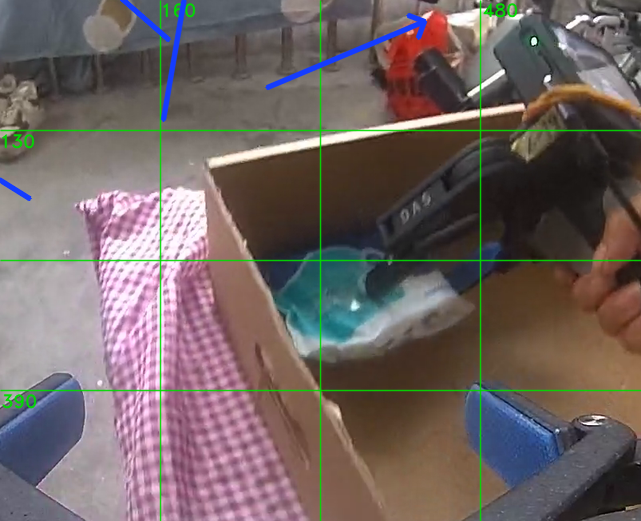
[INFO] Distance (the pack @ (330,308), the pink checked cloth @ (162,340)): 10 cm
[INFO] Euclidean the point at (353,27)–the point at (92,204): 145 cm
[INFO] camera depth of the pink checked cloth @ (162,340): 34 cm
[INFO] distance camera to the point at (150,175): 132 cm
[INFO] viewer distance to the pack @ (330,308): 35 cm
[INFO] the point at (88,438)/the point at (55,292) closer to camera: The point at (88,438)
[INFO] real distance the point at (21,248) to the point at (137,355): 93 cm
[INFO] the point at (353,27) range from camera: 174 cm
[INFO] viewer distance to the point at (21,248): 111 cm
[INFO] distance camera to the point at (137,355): 33 cm
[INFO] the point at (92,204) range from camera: 48 cm
